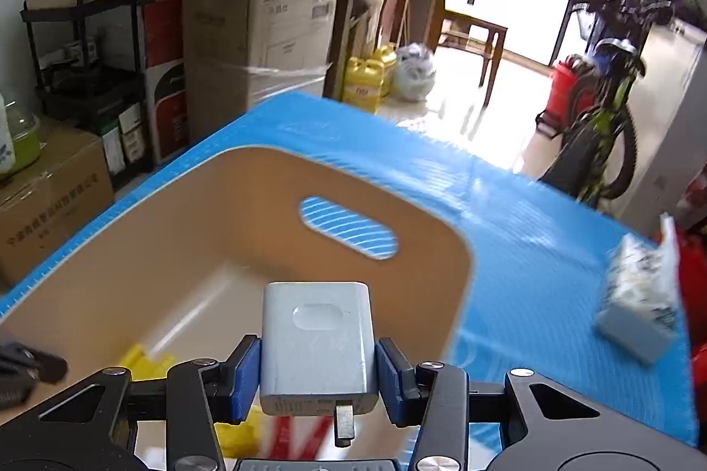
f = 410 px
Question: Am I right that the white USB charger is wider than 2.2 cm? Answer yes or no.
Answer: yes

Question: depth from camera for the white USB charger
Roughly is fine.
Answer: about 12 cm

